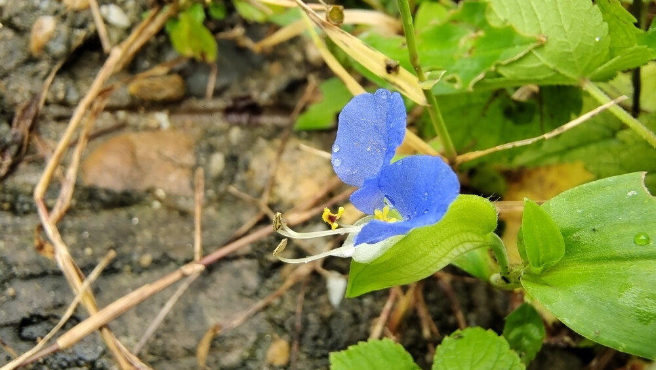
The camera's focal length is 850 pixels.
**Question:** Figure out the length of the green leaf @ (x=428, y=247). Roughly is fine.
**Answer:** 2 cm

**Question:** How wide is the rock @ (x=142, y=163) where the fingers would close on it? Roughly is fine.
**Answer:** 1 cm

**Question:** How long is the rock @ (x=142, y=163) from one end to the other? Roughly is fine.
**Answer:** 2 cm

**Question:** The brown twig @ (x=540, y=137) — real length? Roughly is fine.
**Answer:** 3 cm

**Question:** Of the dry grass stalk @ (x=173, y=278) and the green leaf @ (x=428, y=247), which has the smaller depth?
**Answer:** the green leaf

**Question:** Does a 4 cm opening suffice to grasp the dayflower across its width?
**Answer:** yes

